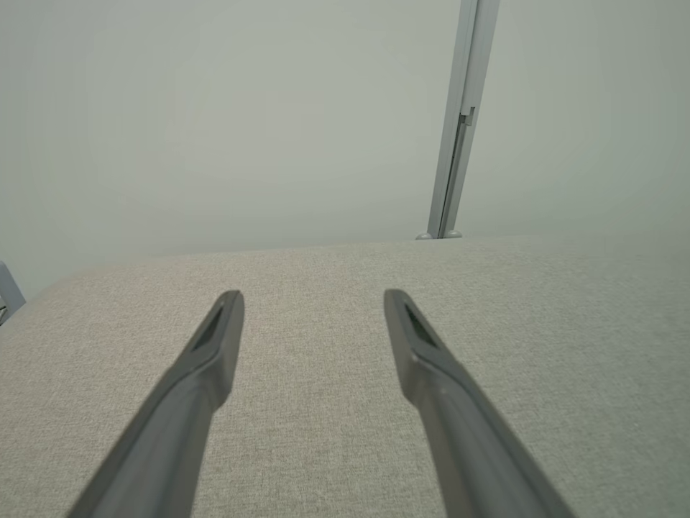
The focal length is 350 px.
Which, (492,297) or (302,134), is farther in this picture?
(302,134)

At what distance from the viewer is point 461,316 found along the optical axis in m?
0.34

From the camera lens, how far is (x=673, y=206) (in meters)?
0.89

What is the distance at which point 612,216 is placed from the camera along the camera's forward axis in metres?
0.88

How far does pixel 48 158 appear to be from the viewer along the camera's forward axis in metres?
0.64

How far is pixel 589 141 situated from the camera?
0.78 meters

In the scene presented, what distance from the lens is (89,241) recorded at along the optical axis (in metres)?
0.73

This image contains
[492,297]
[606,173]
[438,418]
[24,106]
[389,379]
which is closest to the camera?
[438,418]

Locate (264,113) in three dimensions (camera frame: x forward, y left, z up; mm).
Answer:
(664, 151, 276)

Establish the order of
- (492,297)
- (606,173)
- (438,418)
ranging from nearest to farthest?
(438,418) → (492,297) → (606,173)

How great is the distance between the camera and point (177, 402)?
6.4 centimetres

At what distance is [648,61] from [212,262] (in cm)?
91.5

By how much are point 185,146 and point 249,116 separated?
0.454 ft

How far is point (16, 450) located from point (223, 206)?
1.892 ft

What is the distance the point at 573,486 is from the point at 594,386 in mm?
88

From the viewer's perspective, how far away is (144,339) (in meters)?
0.31

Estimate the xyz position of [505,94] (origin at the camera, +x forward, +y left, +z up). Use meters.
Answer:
(0.717, -0.318, 0.326)

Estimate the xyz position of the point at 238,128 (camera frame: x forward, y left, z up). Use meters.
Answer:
(0.668, 0.204, 0.251)

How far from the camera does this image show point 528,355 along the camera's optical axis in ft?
0.95

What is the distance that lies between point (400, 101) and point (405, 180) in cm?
15.7

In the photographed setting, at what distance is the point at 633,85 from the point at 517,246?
0.55m

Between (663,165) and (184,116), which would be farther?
(663,165)
